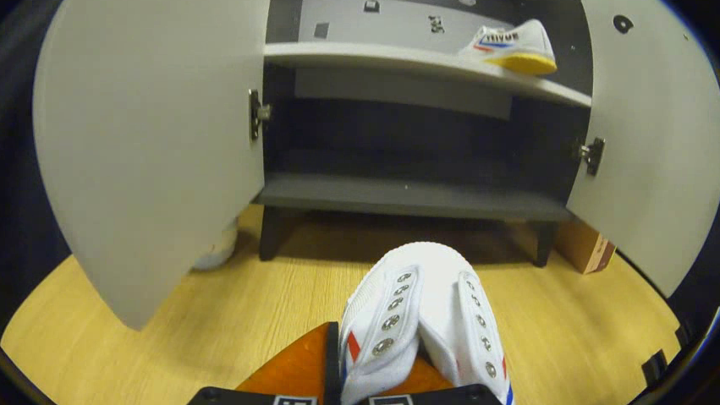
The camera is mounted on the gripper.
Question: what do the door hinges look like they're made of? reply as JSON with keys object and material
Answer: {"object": "door hinges", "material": "metal"}

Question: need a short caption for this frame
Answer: Gripper with a white shoe facing an open cabinet

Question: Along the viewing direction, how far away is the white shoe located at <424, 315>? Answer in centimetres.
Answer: 11 centimetres

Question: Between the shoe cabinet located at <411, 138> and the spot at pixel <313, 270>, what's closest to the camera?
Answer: the spot at pixel <313, 270>

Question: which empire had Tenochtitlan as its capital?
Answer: The Aztec Empire

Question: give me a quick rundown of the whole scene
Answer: Wide-angle view of an open cabinet with pale doors and a dark interior, standing on short legs on a light wood-look surface. A white shoe with a yellow sole sits on the upper shelf, and another white shoe is at the orange-tipped gripper in the foreground. The lower part of the cabinet looks empty, and a brown box sits near the right leg.

